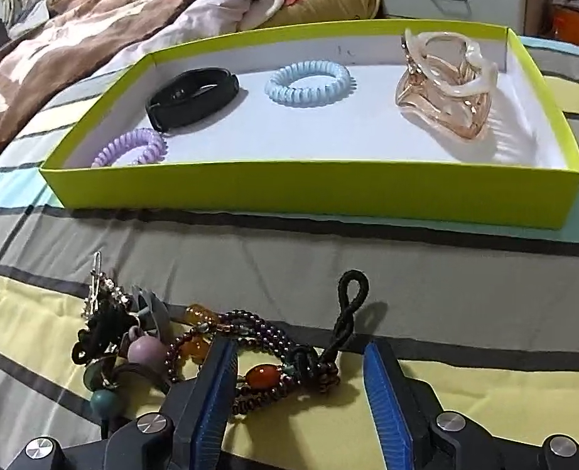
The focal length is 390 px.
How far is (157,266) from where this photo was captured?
0.566ft

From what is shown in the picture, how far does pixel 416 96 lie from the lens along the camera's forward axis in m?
0.186

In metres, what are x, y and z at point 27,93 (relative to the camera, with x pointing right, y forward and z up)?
(-0.493, 0.570, 0.272)

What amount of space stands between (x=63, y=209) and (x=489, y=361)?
0.250 m

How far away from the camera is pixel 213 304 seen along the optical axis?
0.153 metres

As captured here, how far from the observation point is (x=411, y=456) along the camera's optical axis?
0.220ft

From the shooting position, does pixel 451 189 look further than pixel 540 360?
Yes

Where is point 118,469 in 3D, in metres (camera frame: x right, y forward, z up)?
(-0.034, 0.060, -0.045)

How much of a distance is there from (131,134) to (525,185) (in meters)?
0.232

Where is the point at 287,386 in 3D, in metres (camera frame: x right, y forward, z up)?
(-0.001, 0.117, -0.049)

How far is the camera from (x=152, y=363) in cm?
13.0

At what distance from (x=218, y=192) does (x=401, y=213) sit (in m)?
0.080

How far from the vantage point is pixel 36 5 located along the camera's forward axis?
5.844ft

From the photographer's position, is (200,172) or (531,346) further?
(200,172)

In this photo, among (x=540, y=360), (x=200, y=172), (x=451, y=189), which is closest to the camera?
(x=540, y=360)

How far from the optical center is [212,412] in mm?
85

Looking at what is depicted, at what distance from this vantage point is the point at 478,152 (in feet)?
0.571

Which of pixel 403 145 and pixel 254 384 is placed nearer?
pixel 254 384

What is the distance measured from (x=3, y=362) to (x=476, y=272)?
0.231 metres

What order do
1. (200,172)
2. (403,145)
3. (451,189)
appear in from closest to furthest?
(451,189), (200,172), (403,145)

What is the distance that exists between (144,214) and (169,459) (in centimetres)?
15.1

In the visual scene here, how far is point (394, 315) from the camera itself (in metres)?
0.133

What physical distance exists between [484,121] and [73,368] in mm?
226
